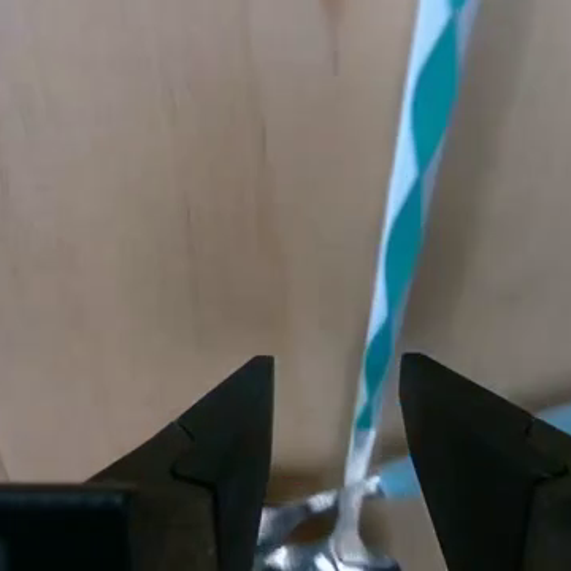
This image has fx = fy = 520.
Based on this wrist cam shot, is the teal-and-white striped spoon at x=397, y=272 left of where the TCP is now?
nope
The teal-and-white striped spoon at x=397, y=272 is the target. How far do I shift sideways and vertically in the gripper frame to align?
right: 0.011 m, up: 0.021 m
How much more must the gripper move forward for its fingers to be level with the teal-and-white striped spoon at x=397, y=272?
0.009 m
